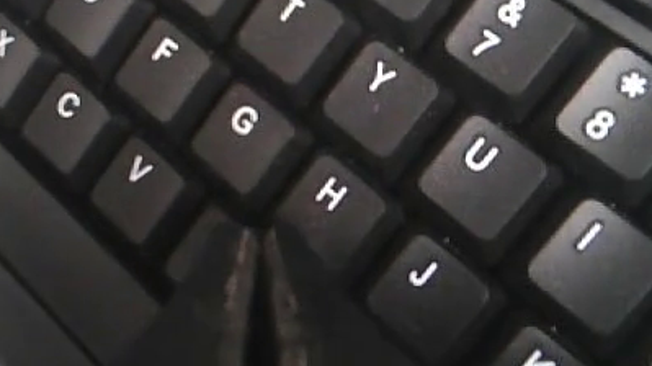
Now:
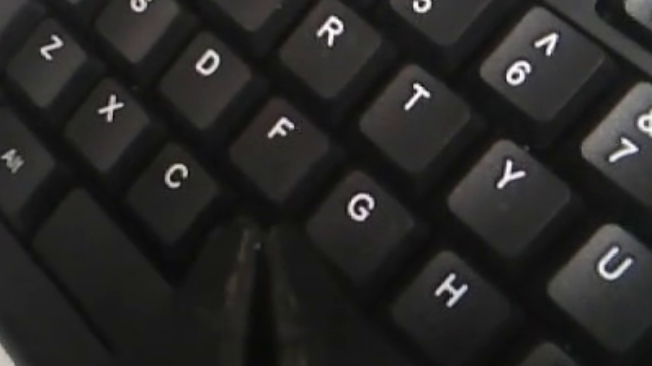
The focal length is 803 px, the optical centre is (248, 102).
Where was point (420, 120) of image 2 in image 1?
[294, 29]
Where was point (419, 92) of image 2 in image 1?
[292, 1]
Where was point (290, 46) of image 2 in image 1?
out of view
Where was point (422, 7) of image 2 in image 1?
out of view
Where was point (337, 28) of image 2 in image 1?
out of view
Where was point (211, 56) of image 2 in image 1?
out of view
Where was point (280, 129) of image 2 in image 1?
[162, 50]
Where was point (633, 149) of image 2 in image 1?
[494, 40]
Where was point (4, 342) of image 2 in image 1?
out of view
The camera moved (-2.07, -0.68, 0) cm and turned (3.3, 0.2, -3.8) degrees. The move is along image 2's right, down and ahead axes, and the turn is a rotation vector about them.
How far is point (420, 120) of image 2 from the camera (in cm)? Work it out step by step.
Match in image 1: (294, 29)
Lens distortion: small
With the camera's turn undone = (294, 29) rotated by (-3.3, -0.2, 3.8) degrees = (294, 79)
Shift in x = 294 − 420 = -126 px
Pixels from centre = 294 − 248 = 46 px
Depth = (focal length × move right − pixels from centre × move ahead) / shift = (803 × (-2.07) − 46 × 0) / (-126) = (-1662.21 − 0) / (-126) = -1662.21 / (-126) = 13.2 cm
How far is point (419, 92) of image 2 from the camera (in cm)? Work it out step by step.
Match in image 1: (292, 1)
Lens distortion: small
With the camera's turn undone = (292, 1) rotated by (-3.3, -0.2, 3.8) degrees = (294, 51)
Shift in x = 294 − 419 = -125 px
Pixels from centre = 294 − 248 = 46 px
Depth = (focal length × move right − pixels from centre × move ahead) / shift = (803 × (-2.07) − 46 × 0) / (-125) = (-1662.21 − 0) / (-125) = -1662.21 / (-125) = 13.3 cm
